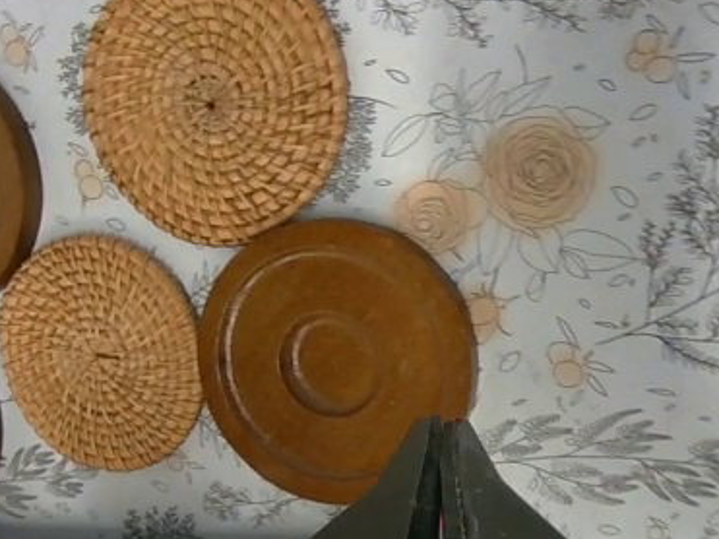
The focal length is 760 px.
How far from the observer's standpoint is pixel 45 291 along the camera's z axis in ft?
1.08

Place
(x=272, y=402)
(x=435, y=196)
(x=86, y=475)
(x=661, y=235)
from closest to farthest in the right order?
(x=661, y=235)
(x=435, y=196)
(x=272, y=402)
(x=86, y=475)

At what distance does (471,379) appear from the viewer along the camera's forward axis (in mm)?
275

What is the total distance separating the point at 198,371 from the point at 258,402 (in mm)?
27

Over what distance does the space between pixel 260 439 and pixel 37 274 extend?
11.7cm

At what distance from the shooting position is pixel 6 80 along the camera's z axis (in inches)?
12.90

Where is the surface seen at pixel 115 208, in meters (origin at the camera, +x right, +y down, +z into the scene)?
(-0.097, -0.024, 0.319)

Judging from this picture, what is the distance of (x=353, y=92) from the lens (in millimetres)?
279

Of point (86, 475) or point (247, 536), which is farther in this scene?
point (86, 475)

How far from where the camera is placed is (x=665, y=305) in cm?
25.0

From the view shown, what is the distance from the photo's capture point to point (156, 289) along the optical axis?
12.22 inches

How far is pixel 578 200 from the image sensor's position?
0.26m

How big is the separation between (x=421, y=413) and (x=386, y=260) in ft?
0.19

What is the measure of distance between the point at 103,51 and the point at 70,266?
85 mm

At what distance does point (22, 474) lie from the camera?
0.35 meters

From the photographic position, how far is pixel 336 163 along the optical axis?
0.28m

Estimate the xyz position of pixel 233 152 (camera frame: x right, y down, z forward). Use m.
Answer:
(-0.045, -0.042, 0.291)

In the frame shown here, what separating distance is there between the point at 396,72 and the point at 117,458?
19.4 cm

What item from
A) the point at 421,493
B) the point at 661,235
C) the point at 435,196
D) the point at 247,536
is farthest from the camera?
the point at 247,536

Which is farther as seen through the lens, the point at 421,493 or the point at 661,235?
the point at 661,235

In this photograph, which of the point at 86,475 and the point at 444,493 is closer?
the point at 444,493

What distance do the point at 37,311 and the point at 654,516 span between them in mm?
260

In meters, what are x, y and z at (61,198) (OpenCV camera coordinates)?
(-0.120, -0.028, 0.327)
